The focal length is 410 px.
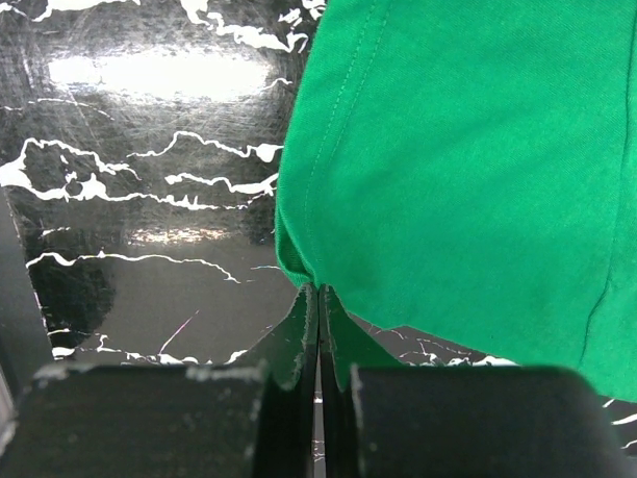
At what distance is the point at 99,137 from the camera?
15.3 centimetres

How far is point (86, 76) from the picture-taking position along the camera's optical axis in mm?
144

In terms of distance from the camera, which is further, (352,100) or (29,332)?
(29,332)

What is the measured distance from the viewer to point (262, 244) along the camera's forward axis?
0.572 ft

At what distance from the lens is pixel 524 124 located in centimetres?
15.4

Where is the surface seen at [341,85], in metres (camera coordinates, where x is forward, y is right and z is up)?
(0.145, 0.008, 0.054)

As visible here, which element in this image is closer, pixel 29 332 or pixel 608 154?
pixel 608 154

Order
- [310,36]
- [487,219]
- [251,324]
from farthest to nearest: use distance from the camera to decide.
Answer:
1. [251,324]
2. [487,219]
3. [310,36]

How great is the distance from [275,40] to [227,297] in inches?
4.24

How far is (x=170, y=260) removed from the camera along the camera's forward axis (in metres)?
0.17

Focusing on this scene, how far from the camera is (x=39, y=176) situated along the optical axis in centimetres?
15.8

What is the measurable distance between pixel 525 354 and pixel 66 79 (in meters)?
0.23

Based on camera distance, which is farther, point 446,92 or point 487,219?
point 487,219

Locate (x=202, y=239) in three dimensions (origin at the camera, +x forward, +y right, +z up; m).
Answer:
(0.172, -0.049, 0.000)

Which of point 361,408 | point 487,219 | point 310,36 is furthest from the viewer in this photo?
point 487,219

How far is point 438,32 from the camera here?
14.0cm

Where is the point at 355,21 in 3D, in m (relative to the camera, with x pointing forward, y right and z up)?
(0.138, 0.013, 0.074)

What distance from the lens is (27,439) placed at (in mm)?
30

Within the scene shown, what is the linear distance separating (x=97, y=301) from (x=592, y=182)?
219mm

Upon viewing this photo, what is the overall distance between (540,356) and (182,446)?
0.21 m

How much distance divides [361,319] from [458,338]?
0.158 ft

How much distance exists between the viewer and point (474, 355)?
0.678 ft

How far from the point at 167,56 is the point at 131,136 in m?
0.03
